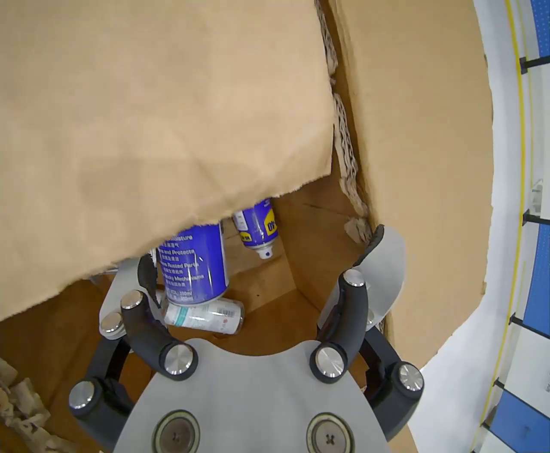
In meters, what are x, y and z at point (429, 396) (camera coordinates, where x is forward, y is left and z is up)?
(2.052, -1.892, -1.842)

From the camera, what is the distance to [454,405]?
7.581 ft

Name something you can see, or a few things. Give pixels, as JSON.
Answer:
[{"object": "white can", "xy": [206, 315]}]

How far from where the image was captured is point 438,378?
201.6 centimetres

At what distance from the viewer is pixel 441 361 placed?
6.428ft

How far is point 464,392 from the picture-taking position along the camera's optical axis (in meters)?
2.318

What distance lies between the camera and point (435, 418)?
2242mm

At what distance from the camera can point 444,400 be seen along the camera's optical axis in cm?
218.4

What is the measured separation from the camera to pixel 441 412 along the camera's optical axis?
2253mm

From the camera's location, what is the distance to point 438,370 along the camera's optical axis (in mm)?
1979
